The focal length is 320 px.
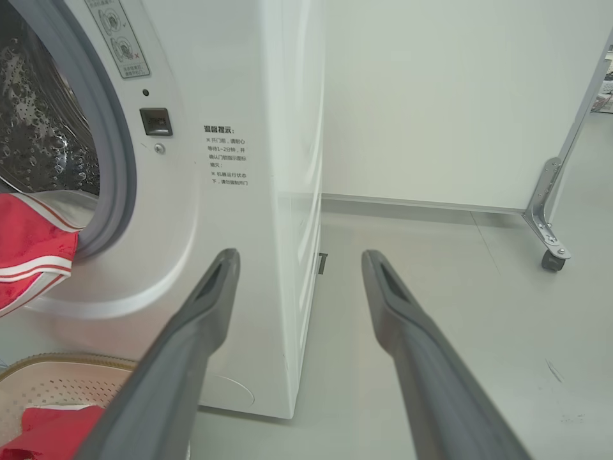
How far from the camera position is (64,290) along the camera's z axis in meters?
0.371

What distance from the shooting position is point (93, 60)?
210 millimetres

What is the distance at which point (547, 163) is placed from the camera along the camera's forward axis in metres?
0.813

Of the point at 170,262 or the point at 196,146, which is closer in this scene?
the point at 196,146

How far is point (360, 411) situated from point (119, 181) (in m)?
0.484

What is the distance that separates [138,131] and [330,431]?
488 millimetres

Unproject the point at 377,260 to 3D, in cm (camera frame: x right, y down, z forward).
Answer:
(2.1, 0.9, 9.8)

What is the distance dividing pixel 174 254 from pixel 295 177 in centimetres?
14.2

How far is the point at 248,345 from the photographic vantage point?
14.13 inches

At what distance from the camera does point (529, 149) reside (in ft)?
2.619

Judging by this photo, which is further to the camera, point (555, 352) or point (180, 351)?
point (555, 352)

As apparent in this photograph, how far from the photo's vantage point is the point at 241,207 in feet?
0.813

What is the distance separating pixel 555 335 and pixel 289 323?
0.601 m

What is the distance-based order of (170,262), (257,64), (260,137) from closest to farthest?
1. (257,64)
2. (260,137)
3. (170,262)

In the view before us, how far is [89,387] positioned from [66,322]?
122 millimetres

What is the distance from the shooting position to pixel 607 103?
2.078m

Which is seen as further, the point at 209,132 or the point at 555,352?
the point at 555,352

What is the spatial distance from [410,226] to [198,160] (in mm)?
819

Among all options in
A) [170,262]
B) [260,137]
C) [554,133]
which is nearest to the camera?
[260,137]

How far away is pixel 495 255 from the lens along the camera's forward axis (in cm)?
84.6

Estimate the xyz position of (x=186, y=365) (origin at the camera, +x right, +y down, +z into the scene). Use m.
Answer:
(-0.024, 0.028, 0.063)

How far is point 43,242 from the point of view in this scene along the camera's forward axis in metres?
0.300

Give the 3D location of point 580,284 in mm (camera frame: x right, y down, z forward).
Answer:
(642, 128, 760)
